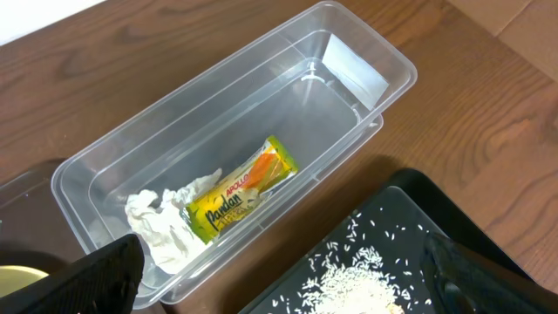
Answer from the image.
Report fingertip-to-yellow plate at x=18, y=276 range. Tell me briefly. -> About 30.4 centimeters from the yellow plate at x=18, y=276.
How far does the hand have to reach forward to get level with the black tray at x=410, y=209? Tell me briefly. -> The black tray at x=410, y=209: 19.4 centimeters.
What lateral offset separates the black tray at x=410, y=209 from the gripper's fingertips? Tell me briefly. -> Estimate: 15.0 centimeters right.
